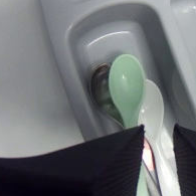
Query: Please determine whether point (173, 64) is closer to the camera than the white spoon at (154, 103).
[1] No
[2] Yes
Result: 2
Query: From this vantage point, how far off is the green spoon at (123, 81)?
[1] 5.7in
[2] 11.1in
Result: 1
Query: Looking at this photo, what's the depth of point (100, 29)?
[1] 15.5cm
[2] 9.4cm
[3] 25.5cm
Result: 1
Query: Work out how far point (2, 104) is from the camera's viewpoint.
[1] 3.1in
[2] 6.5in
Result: 2
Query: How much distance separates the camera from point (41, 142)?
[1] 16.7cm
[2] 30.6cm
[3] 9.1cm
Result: 1
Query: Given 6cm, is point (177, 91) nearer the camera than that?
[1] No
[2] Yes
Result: 1
